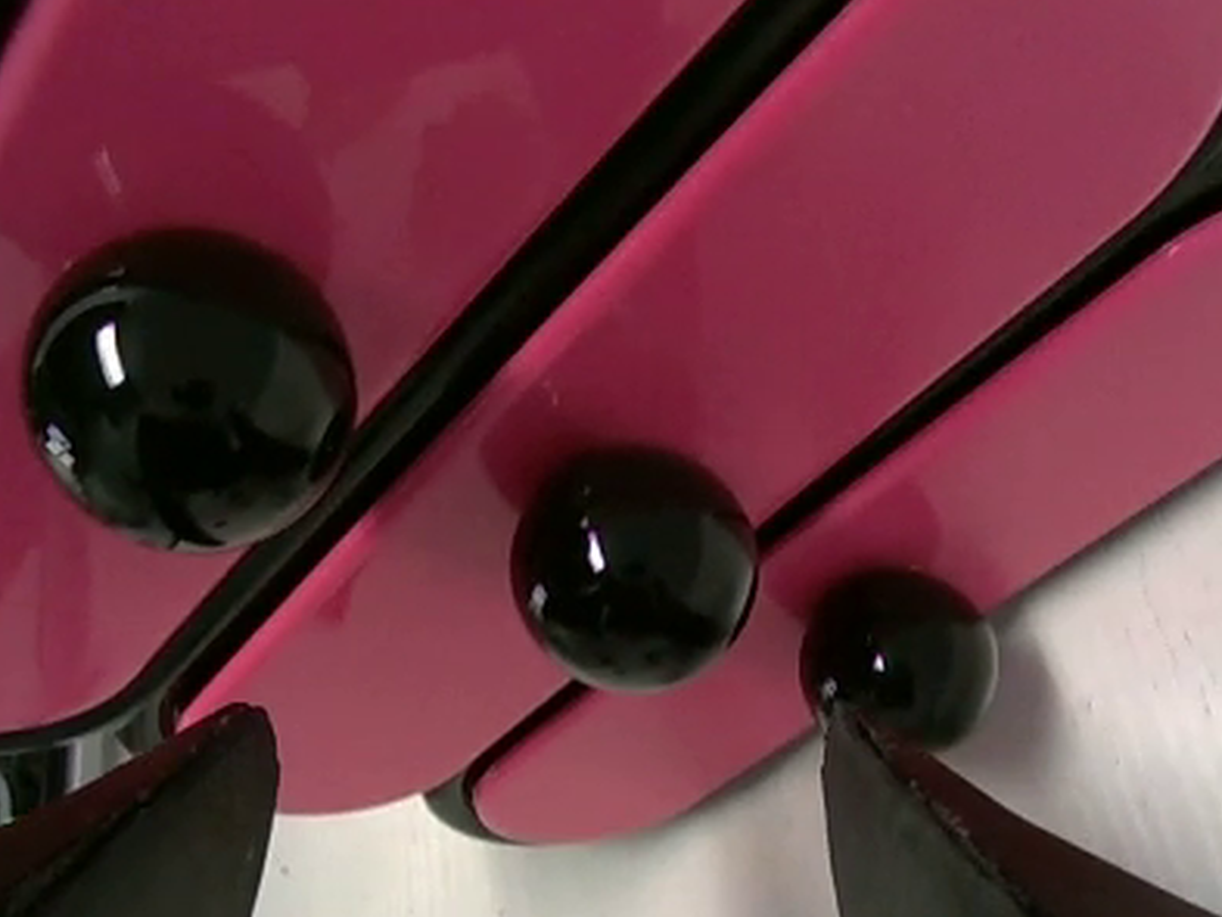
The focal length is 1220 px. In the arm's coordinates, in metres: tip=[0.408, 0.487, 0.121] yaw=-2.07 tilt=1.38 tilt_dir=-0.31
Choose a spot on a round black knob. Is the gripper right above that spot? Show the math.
Round black knob: at (188, 377)
Spot straight below the gripper: (952, 850)
Gap right in the picture ≈ 0.016 m (measured in the arm's xy plane; from this camera angle, the point appears left of the landing spot)
Gap up in the picture ≈ 0.016 m
Picture right, in the arm's axes = (cos(yaw), sin(yaw)) = (cos(-2.07), sin(-2.07)) = (-0.479, -0.878)
Picture up, in the arm's axes = (-sin(yaw), cos(yaw)) = (0.878, -0.479)
Move = gap right · picture right + gap up · picture up = 0.016 · (-0.479, -0.878) + 0.016 · (0.878, -0.479) = (0.006, -0.022) m
New position = tip + move = (0.408, 0.487) + (0.006, -0.022) = (0.414, 0.465) m
Length of the move = √(0.006² + (-0.022)²) = 0.023 m
Lined up (within 0.02 m)? 0.023 ≥ 0.02, so no
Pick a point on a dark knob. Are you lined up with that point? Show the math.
Dark knob: at (893, 654)
Spot straight below the gripper: (952, 850)
Gap right in the picture ≈ 0.017 m (measured in the arm's xy plane; from this camera angle, the point appears left of the landing spot)
Gap up in the picture ≈ 0.021 m
Picture right, in the arm's axes = (cos(yaw), sin(yaw)) = (cos(-2.07), sin(-2.07)) = (-0.479, -0.878)
Picture up, in the arm's axes = (-sin(yaw), cos(yaw)) = (0.878, -0.479)
Move = gap right · picture right + gap up · picture up = 0.017 · (-0.479, -0.878) + 0.021 · (0.878, -0.479) = (0.010, -0.025) m
New position = tip + move = (0.408, 0.487) + (0.010, -0.025) = (0.418, 0.462) m
Length of the move = √(0.010² + (-0.025)²) = 0.027 m
Lined up (within 0.02 m)? 0.027 ≥ 0.02, so no
